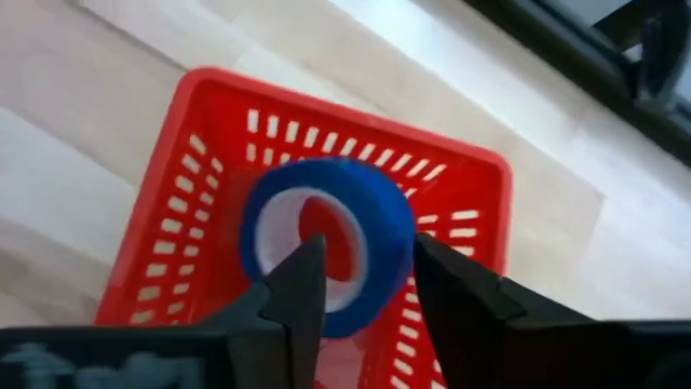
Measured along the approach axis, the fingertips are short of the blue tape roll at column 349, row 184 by 0.7 centimetres.
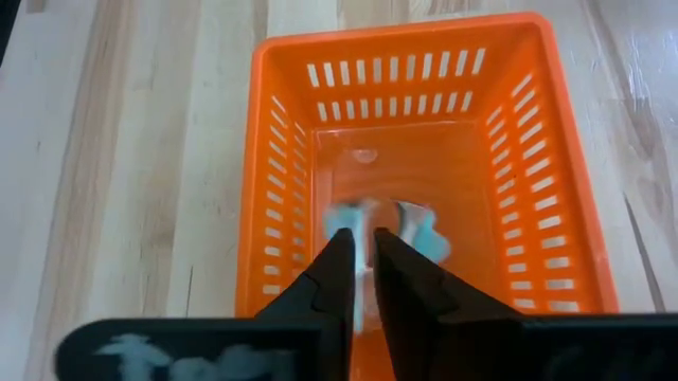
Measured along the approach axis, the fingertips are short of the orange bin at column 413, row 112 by 8.0 centimetres.
